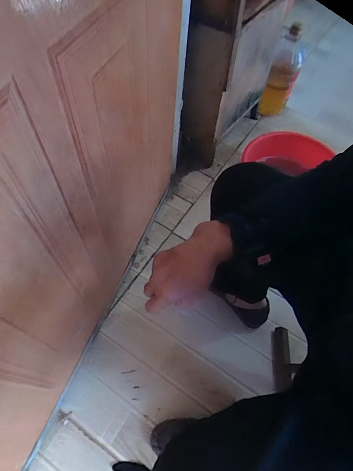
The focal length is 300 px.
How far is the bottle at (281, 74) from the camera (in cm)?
123.1
